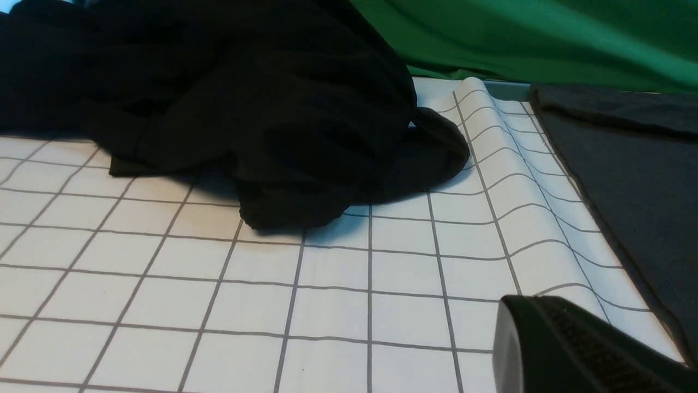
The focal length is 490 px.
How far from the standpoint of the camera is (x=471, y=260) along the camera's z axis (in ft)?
1.12

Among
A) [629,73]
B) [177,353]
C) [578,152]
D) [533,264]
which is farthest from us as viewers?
[629,73]

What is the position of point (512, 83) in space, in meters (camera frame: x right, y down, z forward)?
(0.196, -0.145, 0.600)

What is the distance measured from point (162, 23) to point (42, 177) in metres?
0.16

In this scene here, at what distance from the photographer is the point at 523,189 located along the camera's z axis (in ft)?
1.26

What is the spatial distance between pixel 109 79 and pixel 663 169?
0.51 m

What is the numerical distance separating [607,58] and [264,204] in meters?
0.47

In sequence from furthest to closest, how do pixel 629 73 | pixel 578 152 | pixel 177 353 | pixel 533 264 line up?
1. pixel 629 73
2. pixel 578 152
3. pixel 533 264
4. pixel 177 353

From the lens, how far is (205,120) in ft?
1.23

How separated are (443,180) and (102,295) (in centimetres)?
26.7

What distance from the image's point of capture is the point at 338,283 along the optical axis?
31.7cm

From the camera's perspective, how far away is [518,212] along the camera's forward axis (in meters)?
0.37

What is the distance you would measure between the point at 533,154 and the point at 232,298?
315mm

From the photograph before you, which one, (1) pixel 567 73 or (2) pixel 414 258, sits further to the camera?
(1) pixel 567 73

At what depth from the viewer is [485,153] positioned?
441 millimetres

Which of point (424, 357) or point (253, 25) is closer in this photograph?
point (424, 357)

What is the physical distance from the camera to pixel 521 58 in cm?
59.7

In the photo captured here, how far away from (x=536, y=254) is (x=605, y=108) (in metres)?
0.28

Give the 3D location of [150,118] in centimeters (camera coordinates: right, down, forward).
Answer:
(-16.9, -7.1, 41.8)

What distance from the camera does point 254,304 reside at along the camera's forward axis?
29.9 centimetres

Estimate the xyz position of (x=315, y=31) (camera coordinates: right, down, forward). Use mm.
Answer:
(-29, -141, 408)

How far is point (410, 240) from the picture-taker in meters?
0.36
